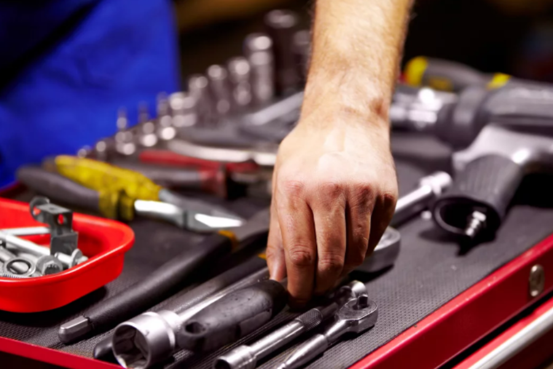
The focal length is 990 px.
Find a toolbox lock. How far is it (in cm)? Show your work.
Pixel: (536, 280)
Opposite edges: (534, 296), (538, 264)
Size in the image = sqrt((538 - 534)^2 + (296 - 264)^2) = 32 px
Real size: about 2.2 cm
Depth = focal length * real size / size in the image = 990 * 2.2 / 32 = 68.1 cm
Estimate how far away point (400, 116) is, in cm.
89.4
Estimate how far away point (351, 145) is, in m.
0.590
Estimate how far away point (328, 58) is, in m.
0.636
